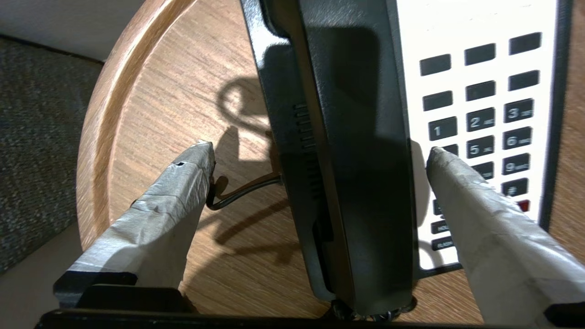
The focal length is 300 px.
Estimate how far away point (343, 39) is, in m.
0.107
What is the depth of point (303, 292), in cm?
22.3
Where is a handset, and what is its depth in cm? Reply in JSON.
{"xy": [361, 160], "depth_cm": 12.3}
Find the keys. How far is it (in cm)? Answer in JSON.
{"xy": [484, 118], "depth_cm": 13.1}
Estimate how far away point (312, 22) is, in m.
0.103
